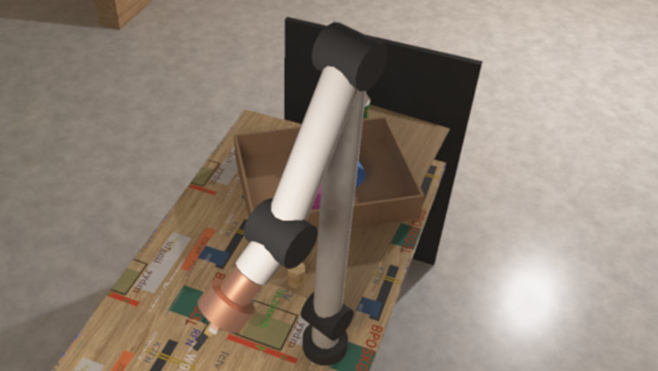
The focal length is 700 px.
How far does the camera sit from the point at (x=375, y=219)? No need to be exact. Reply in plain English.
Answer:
The scene depth at the point at (x=375, y=219) is 165 centimetres.
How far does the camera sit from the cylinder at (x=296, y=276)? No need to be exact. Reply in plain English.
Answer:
The scene depth at the cylinder at (x=296, y=276) is 149 centimetres.
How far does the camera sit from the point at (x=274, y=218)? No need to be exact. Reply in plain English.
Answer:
The scene depth at the point at (x=274, y=218) is 94 centimetres.
